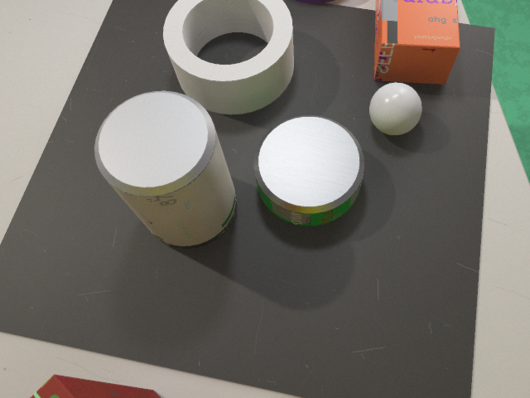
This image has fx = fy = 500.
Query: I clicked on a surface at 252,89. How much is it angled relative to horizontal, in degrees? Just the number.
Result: 90
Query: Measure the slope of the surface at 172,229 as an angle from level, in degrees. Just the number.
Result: 90
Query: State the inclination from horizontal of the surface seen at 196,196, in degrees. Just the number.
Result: 90
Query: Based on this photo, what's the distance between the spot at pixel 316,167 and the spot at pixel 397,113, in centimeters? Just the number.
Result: 7.9
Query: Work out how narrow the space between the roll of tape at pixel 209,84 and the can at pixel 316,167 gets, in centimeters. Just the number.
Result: 3.9
